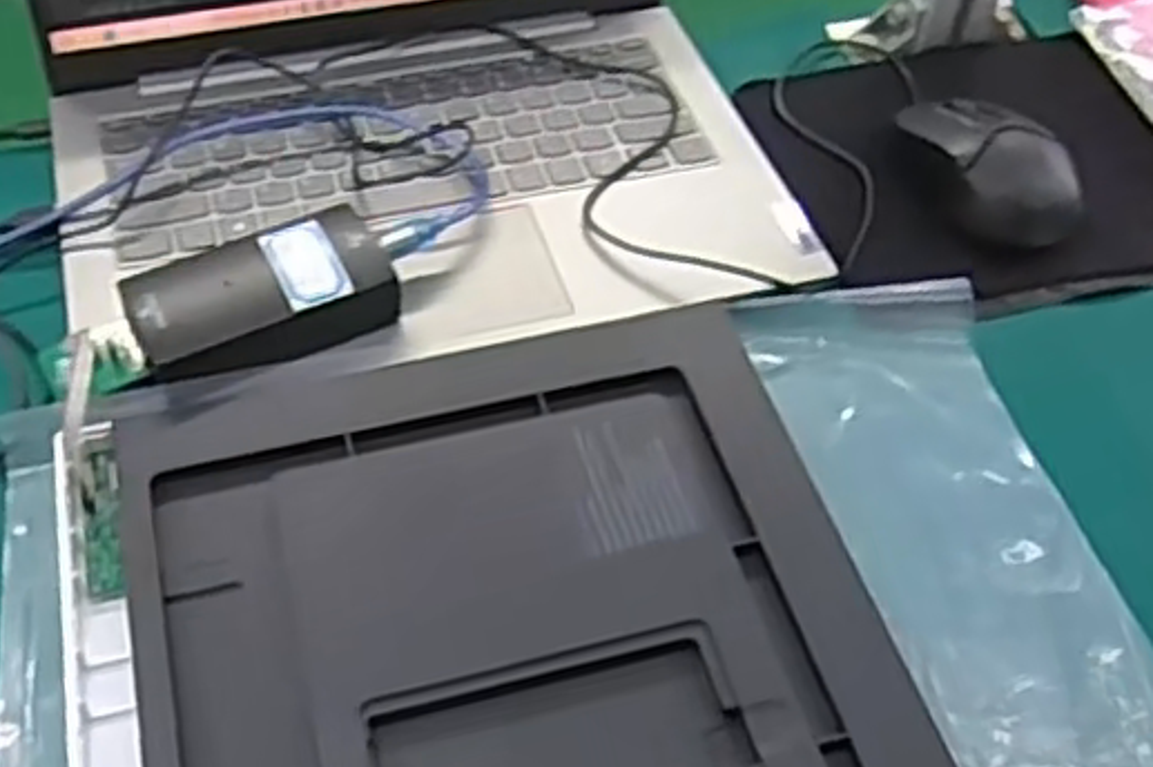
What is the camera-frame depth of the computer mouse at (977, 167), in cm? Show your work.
Edge pixels: (895, 117), (1079, 223)
True size parallel to the image plane ≈ 9.8 cm
Size in the image = √((1079 - 895)² + (223 - 117)²) = 212 px
Focal length ≈ 1280 px
Distance = focal length · true size / size in the image = 1280 · 9.8 / 212 = 59.2 cm
